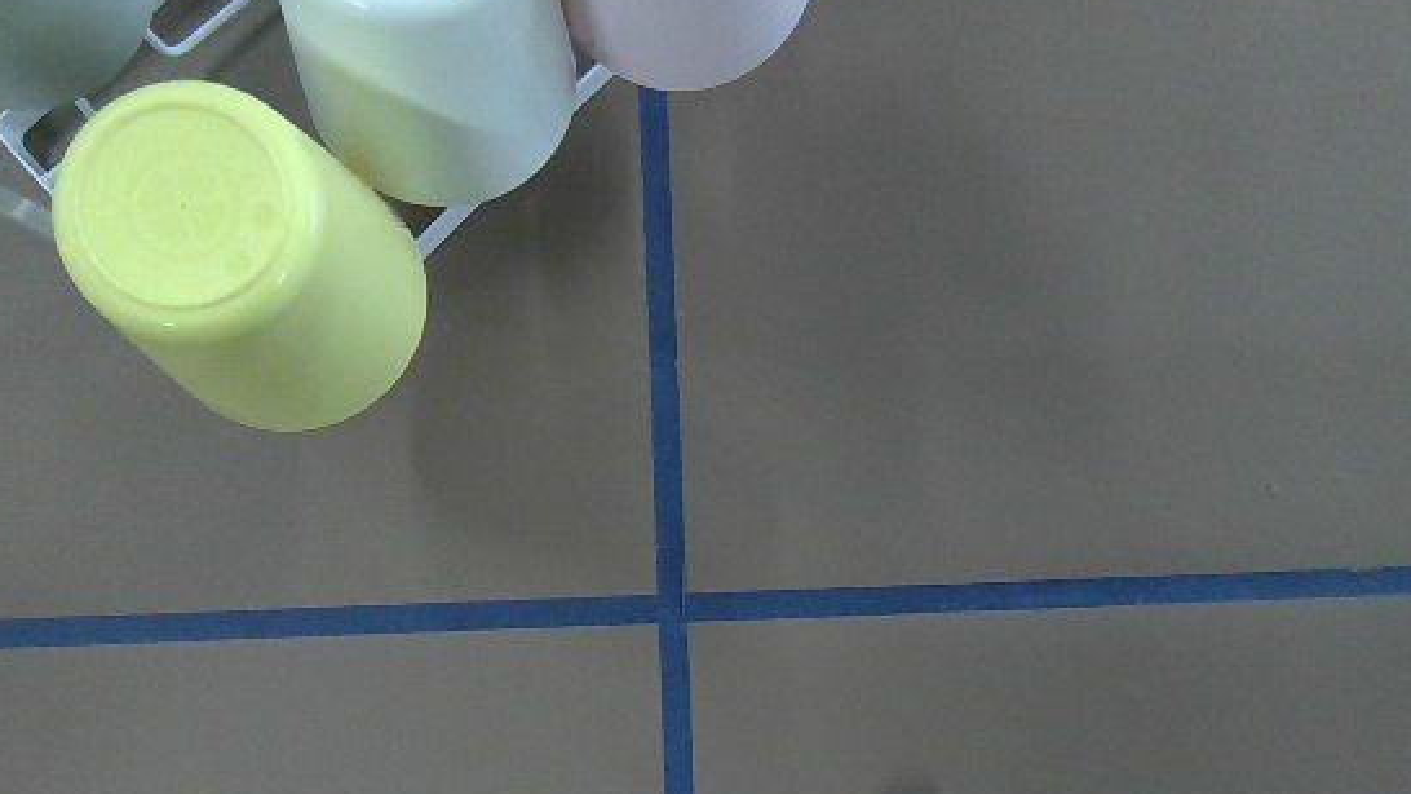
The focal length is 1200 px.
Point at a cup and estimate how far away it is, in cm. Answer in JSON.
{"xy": [226, 244], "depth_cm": 25.4}
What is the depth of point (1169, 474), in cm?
40.9
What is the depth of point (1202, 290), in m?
0.41
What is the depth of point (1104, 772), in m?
0.41
